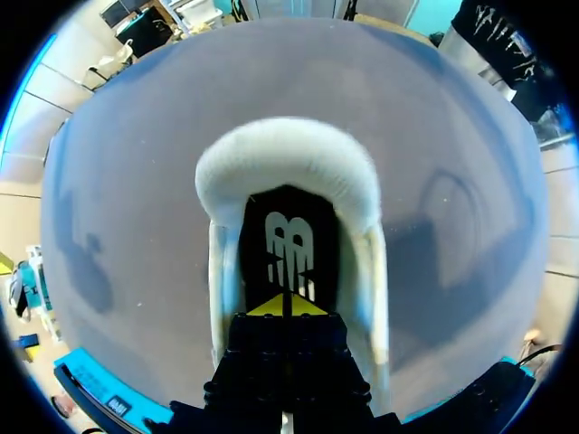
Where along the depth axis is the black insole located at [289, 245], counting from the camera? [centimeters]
11.4

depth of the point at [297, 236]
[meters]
0.114

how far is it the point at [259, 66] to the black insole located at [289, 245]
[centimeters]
19.1

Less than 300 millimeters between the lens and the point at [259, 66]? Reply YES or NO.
YES

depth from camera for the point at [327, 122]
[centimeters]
15.2

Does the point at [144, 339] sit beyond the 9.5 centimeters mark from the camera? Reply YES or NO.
YES

